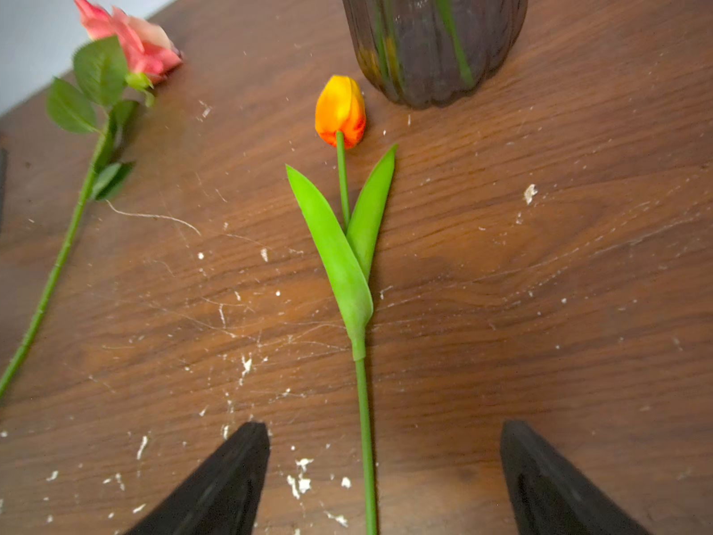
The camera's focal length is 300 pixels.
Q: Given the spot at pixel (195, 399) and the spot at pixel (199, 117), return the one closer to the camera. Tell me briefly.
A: Going with the spot at pixel (195, 399).
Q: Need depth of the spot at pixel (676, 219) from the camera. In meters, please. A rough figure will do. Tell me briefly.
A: Looks like 0.13 metres.
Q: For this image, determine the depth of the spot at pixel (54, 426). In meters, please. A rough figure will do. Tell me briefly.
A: 0.24 metres, roughly.
